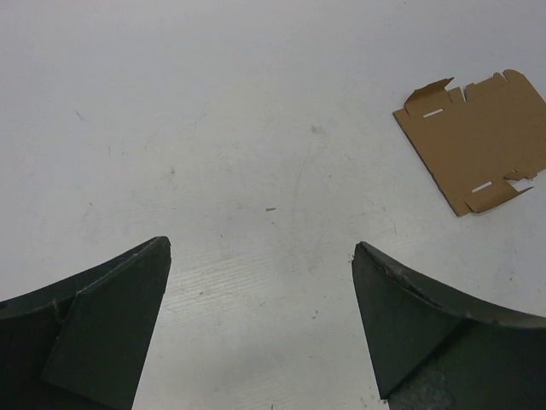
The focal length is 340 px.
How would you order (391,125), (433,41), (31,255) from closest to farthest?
(31,255) → (391,125) → (433,41)

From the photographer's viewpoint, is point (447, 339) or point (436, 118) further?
point (436, 118)

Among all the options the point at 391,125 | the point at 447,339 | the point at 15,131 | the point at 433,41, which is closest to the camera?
the point at 447,339

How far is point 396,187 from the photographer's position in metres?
0.436

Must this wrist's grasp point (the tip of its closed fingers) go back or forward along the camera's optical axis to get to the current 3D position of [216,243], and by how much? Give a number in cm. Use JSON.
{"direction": "forward", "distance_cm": 22.8}

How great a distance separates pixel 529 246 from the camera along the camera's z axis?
44.0 centimetres

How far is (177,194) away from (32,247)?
0.157 m

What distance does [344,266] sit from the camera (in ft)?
1.286

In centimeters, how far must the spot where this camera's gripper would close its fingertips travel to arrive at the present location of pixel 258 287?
23.1

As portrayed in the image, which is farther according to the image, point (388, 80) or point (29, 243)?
point (388, 80)

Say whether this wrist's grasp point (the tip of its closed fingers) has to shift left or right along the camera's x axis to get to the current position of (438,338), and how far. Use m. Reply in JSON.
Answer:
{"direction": "right", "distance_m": 0.041}

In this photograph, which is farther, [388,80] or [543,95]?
[543,95]

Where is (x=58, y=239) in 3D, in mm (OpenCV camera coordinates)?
(-225, 32, 352)

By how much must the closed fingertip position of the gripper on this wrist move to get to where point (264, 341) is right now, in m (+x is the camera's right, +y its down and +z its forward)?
(-0.003, 0.122, 0.203)

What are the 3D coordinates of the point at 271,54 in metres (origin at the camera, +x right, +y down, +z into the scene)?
(0.001, -0.219, 0.474)

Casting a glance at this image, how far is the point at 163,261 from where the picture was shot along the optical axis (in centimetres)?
14.3

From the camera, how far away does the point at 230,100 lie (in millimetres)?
439

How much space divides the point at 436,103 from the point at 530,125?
15.5 centimetres

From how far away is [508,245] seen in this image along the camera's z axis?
1.428ft

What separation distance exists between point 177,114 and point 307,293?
0.879ft

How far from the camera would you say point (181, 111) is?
42.2 cm

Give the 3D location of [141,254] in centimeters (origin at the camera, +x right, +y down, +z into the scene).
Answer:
(-4.6, 1.6, 11.8)

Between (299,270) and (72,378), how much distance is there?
1.034 feet

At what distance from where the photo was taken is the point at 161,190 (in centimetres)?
38.6

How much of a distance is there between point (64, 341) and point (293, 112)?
413 millimetres

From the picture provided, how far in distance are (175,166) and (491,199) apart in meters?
0.419

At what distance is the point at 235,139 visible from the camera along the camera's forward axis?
42.2 centimetres
